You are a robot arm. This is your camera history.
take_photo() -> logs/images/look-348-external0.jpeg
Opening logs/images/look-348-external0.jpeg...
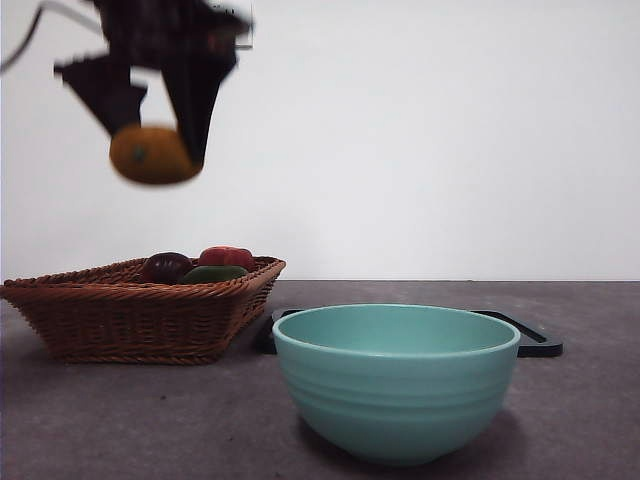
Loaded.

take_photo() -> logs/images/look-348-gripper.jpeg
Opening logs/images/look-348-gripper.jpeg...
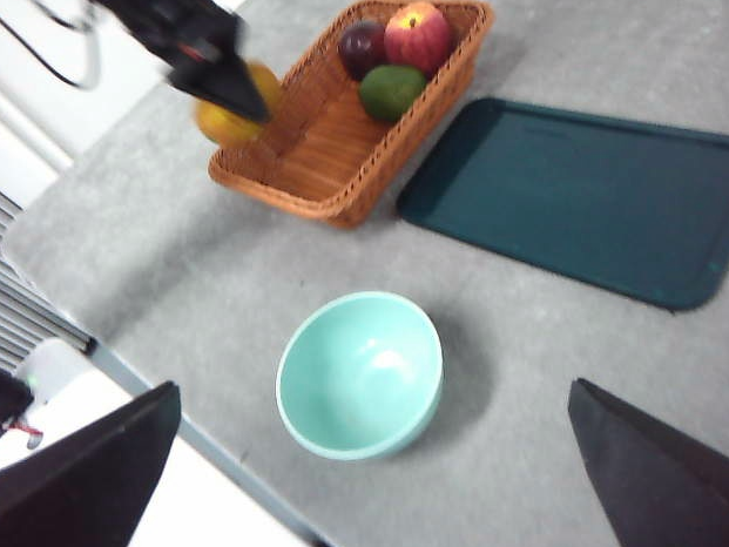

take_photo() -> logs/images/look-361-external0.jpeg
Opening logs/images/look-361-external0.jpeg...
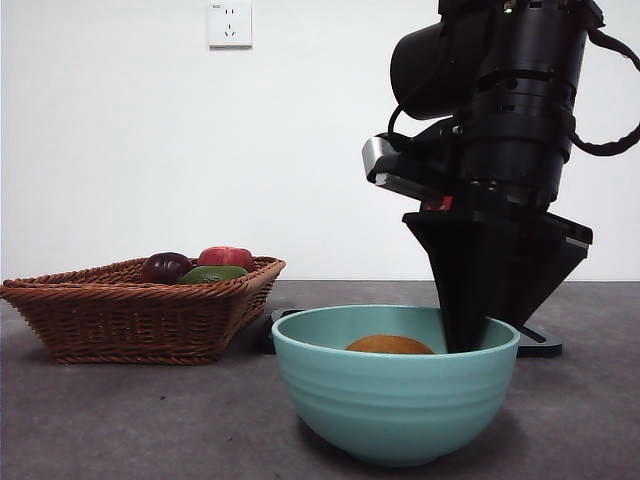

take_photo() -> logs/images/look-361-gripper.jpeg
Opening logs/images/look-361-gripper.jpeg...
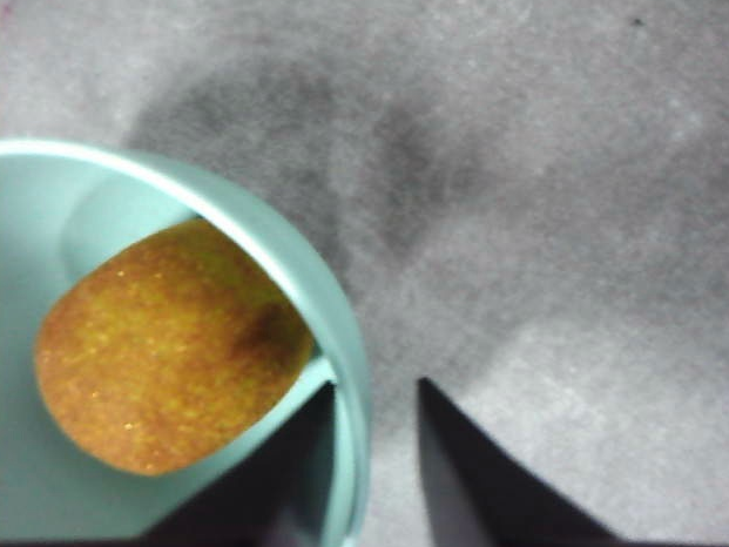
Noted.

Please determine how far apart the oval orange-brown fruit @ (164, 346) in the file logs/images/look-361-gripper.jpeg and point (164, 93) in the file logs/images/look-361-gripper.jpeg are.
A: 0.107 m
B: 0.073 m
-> B
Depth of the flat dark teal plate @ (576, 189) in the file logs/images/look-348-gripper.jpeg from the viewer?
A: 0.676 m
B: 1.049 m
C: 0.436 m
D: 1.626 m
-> C
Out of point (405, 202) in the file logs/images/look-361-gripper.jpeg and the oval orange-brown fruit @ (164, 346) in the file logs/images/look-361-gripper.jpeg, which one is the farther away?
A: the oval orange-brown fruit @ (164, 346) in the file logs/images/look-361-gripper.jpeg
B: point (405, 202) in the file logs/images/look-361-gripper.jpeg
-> B
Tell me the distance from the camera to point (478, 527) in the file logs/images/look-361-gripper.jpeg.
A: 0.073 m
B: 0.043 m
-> A
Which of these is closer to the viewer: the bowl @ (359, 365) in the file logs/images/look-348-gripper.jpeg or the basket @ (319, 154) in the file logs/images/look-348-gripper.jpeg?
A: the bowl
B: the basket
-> A
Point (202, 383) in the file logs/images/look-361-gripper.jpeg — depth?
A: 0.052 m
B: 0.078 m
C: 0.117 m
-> C
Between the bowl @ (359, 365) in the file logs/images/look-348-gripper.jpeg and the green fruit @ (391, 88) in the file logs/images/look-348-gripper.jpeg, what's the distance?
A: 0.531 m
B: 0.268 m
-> B
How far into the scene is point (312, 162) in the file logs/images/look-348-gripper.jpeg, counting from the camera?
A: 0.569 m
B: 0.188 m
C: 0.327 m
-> A
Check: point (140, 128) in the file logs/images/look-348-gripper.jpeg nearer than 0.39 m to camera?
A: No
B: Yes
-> A
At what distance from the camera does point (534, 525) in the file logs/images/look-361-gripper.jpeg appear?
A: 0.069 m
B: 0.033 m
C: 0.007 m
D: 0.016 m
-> A
